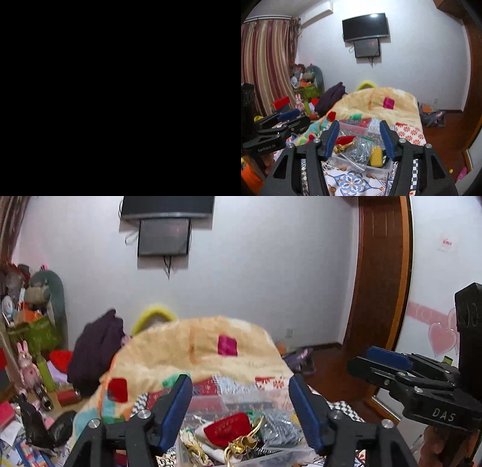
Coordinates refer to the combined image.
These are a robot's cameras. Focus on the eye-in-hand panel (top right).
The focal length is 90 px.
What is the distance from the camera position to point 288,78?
1497 millimetres

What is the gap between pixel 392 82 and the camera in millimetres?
1430

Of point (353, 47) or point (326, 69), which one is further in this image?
point (326, 69)

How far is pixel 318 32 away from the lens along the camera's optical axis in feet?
4.629

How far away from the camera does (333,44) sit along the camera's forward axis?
4.756 feet

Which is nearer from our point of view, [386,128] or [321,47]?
[386,128]

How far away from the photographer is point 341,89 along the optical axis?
3.373 ft

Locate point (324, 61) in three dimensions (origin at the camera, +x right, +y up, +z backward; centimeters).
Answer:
(-66.8, 75.9, -163.8)

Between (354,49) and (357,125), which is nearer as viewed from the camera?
(357,125)

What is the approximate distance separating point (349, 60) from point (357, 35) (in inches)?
17.38

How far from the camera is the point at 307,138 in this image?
566 millimetres

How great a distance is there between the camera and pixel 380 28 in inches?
41.46

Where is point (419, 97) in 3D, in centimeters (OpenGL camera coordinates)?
(105.1, 3.9, -136.4)

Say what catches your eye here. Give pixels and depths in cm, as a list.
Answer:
- yellow sponge (376, 155): 22.4 cm
- wall TV (365, 27): 111.0 cm

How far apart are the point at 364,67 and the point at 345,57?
37.9 centimetres

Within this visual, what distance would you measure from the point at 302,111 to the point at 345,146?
1042mm

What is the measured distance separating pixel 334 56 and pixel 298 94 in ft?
3.140

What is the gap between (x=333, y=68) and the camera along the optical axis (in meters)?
1.653
